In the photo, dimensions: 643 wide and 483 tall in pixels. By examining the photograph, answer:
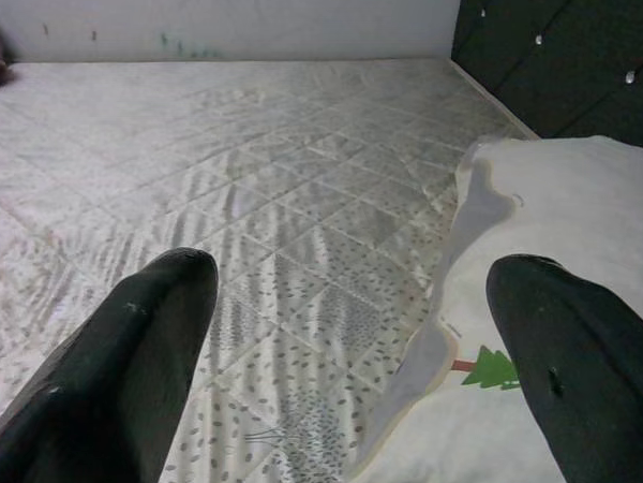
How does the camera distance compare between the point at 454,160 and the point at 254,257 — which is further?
the point at 454,160

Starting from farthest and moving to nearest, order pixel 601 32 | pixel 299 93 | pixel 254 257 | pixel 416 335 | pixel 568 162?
1. pixel 299 93
2. pixel 601 32
3. pixel 254 257
4. pixel 568 162
5. pixel 416 335

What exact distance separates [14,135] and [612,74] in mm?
1093

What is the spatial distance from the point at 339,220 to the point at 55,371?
24.20 inches

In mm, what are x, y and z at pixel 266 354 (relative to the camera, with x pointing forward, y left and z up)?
(477, 60, -124)

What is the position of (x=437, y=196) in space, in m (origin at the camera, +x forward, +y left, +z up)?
(0.726, -0.195, 0.074)

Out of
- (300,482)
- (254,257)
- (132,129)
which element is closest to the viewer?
(300,482)

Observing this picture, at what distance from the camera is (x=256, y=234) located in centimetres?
63.5

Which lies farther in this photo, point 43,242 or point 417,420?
point 43,242

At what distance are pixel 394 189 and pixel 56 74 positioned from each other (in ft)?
3.088

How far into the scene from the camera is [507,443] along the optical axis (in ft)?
0.922

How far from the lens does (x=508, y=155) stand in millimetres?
581

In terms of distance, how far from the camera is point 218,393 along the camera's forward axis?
43.9cm

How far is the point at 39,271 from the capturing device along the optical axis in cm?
57.1

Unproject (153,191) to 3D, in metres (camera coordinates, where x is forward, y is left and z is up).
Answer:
(0.718, 0.275, 0.082)

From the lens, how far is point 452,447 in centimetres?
29.0

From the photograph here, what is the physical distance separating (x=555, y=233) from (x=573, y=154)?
0.192m

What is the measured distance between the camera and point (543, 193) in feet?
1.525

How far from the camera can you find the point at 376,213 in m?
0.686

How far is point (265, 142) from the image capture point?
85.9 centimetres

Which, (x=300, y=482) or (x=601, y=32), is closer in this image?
(x=300, y=482)

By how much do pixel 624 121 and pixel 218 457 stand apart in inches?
29.58
